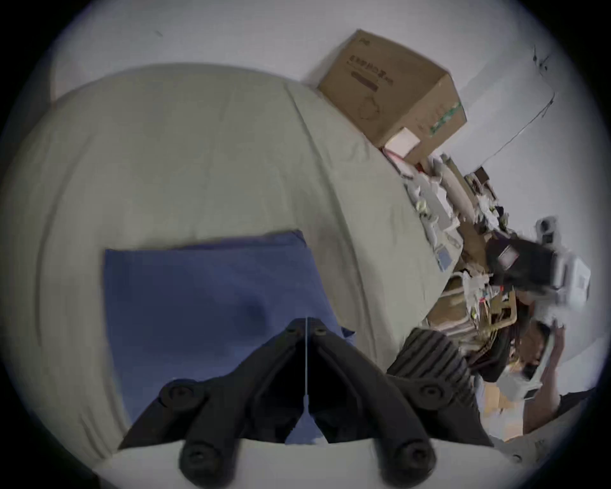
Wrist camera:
Q: Is point (243, 251) less than 3 inches out from the lens?
A: no
Q: Depth reading at point (318, 259)? Tell me briefly.
A: The depth of point (318, 259) is 9.4 inches.
Q: Depth reading at point (251, 324)? Tell me briefly.
A: Along the camera's viewing axis, point (251, 324) is 6.1 inches out.
Q: Which is at a greater distance from the camera, point (406, 272) or point (356, 245)? Tell me briefly.
A: For point (406, 272) versus point (356, 245), the deeper object is point (406, 272).
Q: Let me know whether point (331, 145) is farther from the camera than 13 inches.
A: yes
